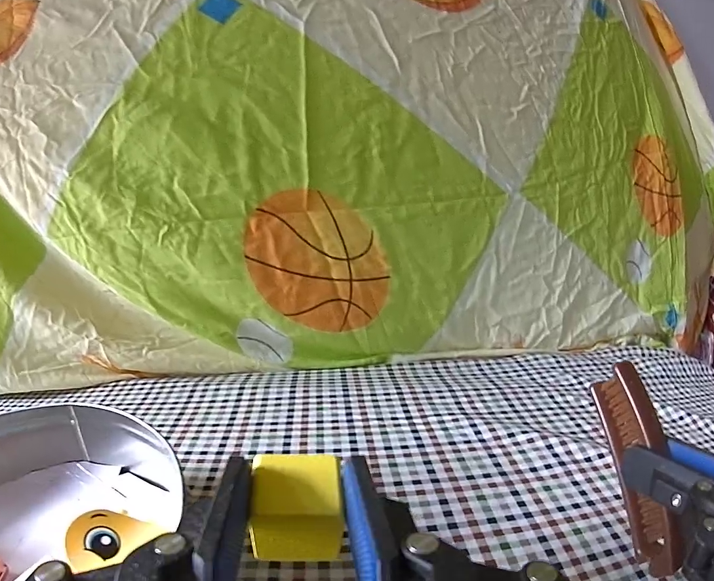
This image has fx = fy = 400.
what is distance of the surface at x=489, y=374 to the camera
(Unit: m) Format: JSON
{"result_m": 0.454}
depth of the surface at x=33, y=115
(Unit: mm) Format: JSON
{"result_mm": 316}
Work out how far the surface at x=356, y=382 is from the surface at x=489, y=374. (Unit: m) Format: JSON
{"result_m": 0.161}
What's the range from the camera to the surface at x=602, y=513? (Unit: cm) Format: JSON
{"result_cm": 20.9}
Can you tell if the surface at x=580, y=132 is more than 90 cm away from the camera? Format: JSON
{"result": false}
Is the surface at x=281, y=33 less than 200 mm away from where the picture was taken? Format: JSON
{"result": false}
